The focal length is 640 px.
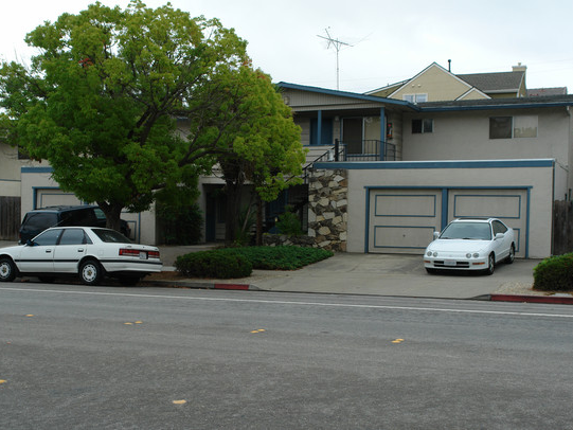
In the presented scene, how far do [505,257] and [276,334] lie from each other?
1187cm

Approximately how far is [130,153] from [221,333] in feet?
26.4

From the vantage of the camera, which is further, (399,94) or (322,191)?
(399,94)

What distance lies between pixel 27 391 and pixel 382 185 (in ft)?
57.0

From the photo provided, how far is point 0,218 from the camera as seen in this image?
1073 inches

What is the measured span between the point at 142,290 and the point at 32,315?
4380 millimetres

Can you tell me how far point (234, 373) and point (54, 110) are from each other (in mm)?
10740

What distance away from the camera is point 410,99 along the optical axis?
44.6 m

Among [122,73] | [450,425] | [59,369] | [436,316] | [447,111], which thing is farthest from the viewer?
[447,111]

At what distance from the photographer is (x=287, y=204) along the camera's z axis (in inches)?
955

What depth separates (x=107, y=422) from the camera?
5026mm

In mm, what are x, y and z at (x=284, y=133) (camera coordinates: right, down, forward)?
(-59, -2246, 17781)

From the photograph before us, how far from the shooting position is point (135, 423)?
4.99 metres

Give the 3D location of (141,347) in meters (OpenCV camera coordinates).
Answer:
(-1.77, 1.62, 7.81)

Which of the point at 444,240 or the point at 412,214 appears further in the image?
the point at 412,214

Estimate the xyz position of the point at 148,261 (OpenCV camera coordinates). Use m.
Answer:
(-3.39, 1.14, 15.78)

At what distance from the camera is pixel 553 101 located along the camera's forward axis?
80.9 feet

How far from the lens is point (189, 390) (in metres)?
5.89

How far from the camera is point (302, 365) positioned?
22.5 feet

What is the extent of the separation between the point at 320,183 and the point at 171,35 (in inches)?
352

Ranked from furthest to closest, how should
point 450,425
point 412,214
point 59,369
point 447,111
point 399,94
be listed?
point 399,94, point 447,111, point 412,214, point 59,369, point 450,425

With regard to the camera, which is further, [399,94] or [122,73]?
[399,94]

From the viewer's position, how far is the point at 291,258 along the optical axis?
19.2 meters
